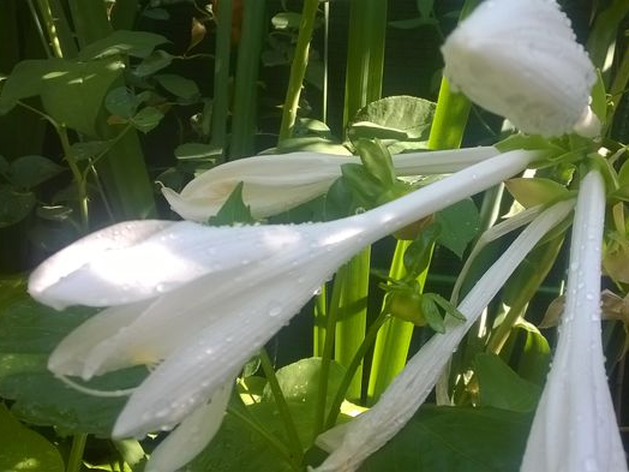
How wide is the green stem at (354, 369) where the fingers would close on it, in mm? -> Approx. 3 millimeters.
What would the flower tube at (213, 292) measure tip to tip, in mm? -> Approx. 103 millimeters.
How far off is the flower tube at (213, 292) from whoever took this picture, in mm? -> Approx. 244 millimeters.
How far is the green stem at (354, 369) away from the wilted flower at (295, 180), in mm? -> Approx. 49 millimeters.
